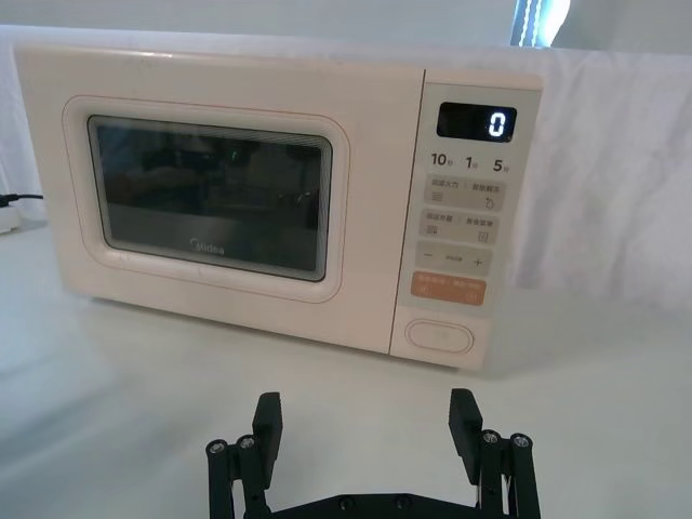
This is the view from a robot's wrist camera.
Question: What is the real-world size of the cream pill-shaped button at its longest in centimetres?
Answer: about 6 centimetres

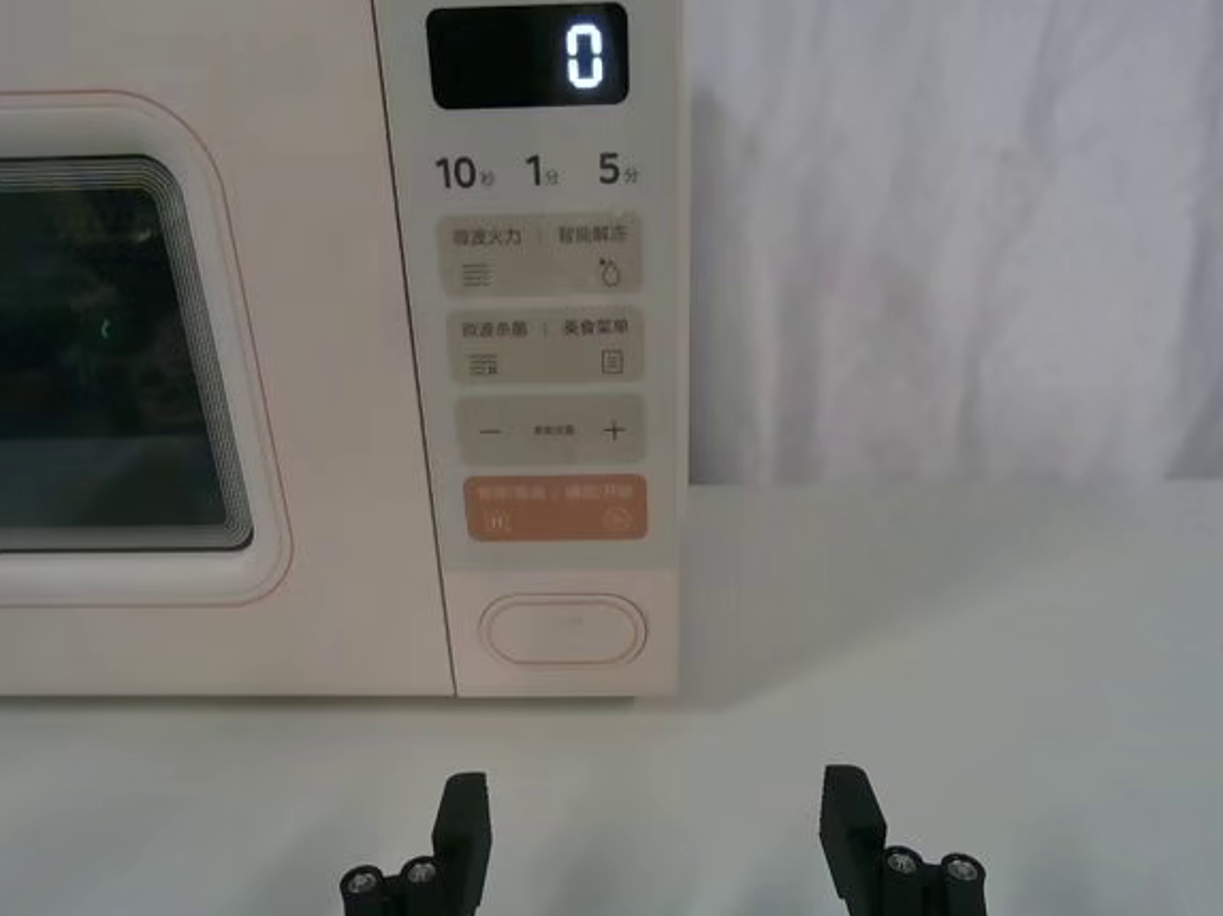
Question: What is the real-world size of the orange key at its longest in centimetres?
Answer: about 6 centimetres

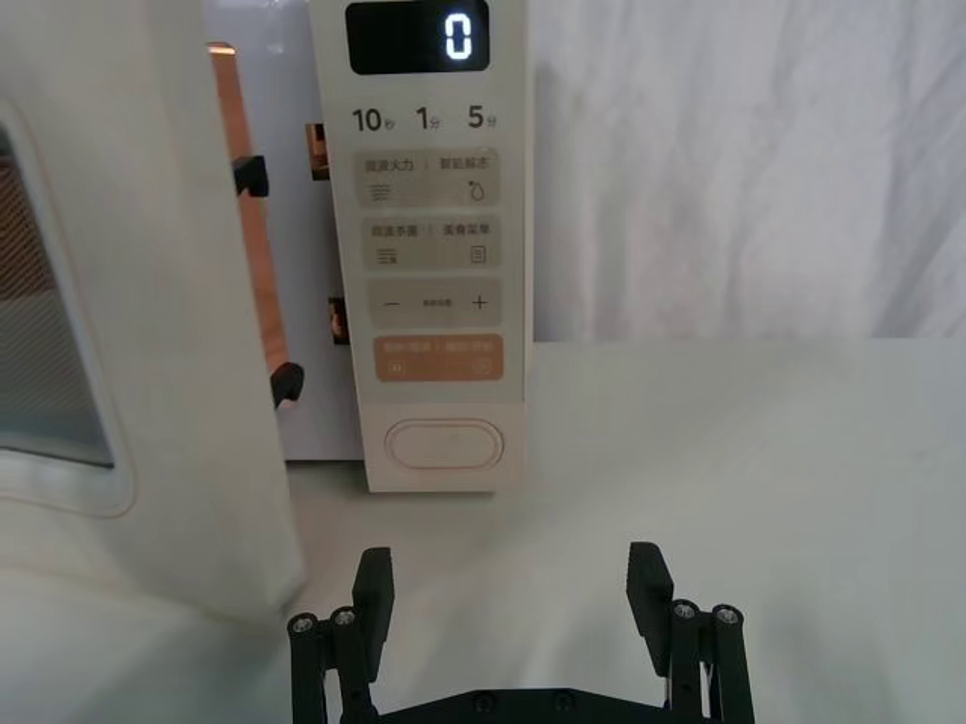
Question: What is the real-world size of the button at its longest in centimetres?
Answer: about 6 centimetres

